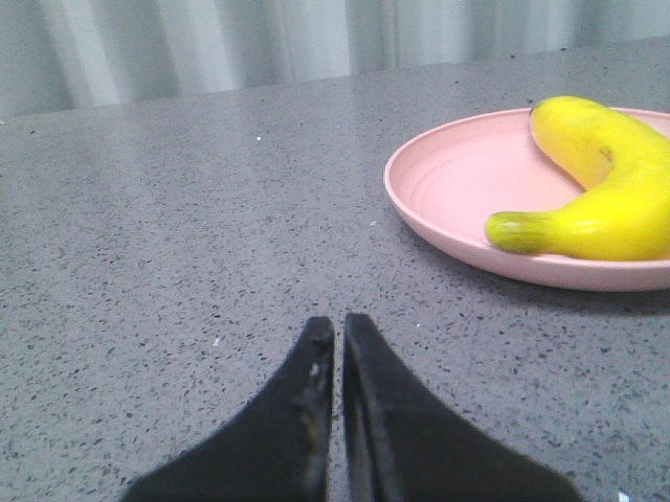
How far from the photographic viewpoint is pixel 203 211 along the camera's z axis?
0.346 meters

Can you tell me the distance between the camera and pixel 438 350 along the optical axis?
0.685 ft

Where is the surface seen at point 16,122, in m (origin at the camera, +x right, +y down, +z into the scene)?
(-0.371, -0.125, 0.606)

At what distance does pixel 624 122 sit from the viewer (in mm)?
274

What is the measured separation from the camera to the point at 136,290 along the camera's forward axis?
0.270 meters

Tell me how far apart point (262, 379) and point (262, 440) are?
0.480 ft

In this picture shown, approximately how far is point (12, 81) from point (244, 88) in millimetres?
283

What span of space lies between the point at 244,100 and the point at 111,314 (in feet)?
1.295

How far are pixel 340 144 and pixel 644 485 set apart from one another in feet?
1.084

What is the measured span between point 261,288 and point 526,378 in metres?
0.130

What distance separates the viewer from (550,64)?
1.950ft

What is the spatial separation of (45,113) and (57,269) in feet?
1.378

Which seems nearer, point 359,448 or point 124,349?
point 359,448

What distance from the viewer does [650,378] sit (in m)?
0.186

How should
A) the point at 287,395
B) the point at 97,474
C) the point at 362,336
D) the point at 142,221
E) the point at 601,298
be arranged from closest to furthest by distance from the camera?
the point at 287,395 → the point at 362,336 → the point at 97,474 → the point at 601,298 → the point at 142,221

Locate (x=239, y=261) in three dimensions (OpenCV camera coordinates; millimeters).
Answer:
(-53, 18, 285)

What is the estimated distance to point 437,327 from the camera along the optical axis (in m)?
0.220

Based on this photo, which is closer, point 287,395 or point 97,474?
point 287,395

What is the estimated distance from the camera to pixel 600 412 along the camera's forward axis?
0.176 meters

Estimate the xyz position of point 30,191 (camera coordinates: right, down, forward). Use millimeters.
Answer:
(-240, -30, 411)

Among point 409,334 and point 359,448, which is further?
point 409,334

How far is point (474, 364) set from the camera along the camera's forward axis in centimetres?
20.1

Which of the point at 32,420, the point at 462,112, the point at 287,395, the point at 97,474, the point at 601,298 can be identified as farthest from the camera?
the point at 462,112
